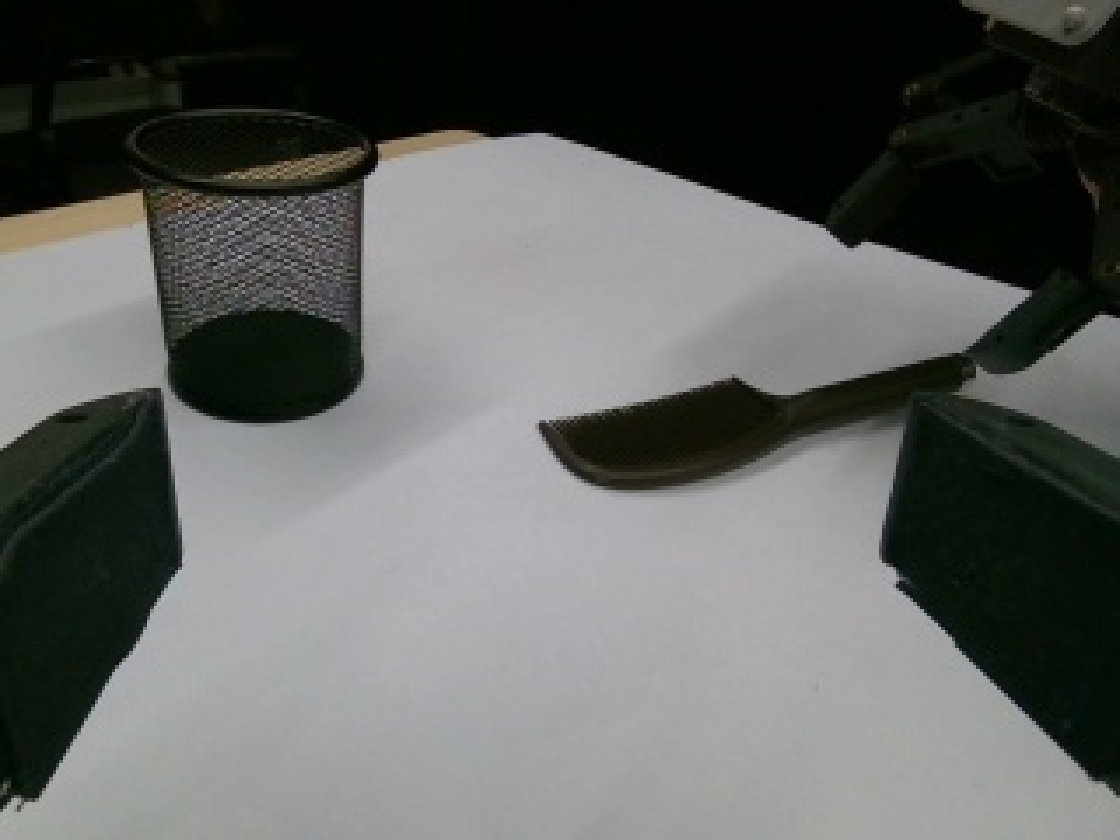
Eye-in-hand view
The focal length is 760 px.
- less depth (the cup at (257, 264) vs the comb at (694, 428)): cup
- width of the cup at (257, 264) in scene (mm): 73
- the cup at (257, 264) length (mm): 128
